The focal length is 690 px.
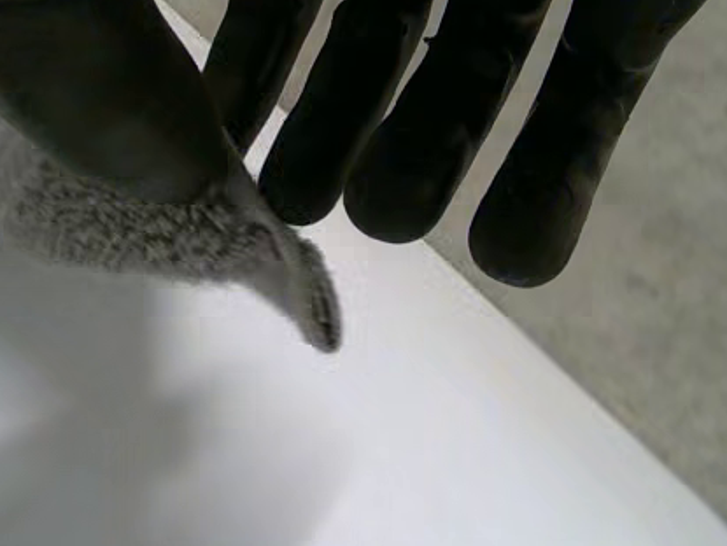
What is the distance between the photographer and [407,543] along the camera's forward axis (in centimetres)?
30.3

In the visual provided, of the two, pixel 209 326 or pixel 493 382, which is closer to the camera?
pixel 209 326

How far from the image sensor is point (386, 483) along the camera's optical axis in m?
0.33

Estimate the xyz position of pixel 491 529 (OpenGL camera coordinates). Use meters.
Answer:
(0.066, -0.133, -0.361)

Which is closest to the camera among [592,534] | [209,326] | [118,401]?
[118,401]

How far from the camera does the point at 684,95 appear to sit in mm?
614

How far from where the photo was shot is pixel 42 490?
19.7 cm

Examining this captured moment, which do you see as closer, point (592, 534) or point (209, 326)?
point (209, 326)

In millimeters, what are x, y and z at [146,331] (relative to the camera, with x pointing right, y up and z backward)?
(-89, -24, -278)

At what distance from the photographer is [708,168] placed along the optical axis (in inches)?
24.34

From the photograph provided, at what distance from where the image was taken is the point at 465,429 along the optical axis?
0.43m

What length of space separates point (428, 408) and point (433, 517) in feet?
0.31

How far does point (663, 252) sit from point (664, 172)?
0.235 feet

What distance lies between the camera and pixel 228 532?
23.7cm

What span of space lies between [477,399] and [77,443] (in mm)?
316

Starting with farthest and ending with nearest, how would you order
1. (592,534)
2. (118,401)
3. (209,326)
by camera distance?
(592,534) → (209,326) → (118,401)

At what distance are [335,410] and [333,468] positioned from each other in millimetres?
41

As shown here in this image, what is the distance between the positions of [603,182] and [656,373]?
184 mm

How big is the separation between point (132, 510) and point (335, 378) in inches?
6.49

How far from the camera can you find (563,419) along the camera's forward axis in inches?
22.58

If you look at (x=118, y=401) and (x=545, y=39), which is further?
(x=545, y=39)

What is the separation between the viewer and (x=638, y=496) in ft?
1.83

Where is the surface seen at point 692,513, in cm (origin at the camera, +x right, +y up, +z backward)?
(28.6, -21.1, -62.1)
